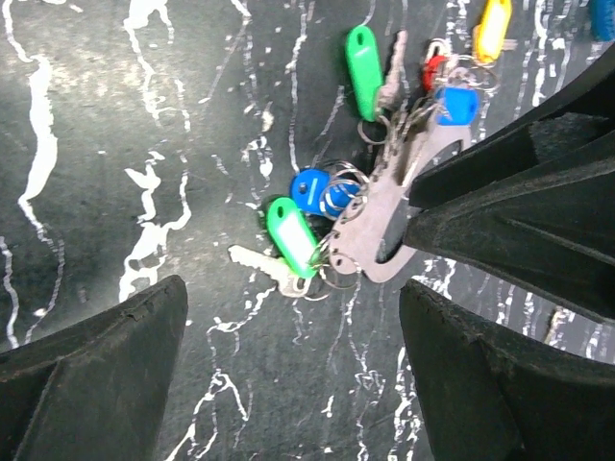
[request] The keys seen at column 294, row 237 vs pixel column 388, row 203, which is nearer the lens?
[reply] The keys seen at column 294, row 237.
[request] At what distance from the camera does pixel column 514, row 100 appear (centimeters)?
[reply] Around 31.4 centimeters.
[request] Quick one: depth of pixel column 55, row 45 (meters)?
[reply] Around 0.139 meters.
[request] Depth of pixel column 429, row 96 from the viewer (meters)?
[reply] Around 0.249 meters.
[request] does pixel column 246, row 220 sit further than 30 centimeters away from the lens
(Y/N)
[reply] N.
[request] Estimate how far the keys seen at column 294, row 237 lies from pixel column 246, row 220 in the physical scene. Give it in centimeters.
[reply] Around 2.7 centimeters.
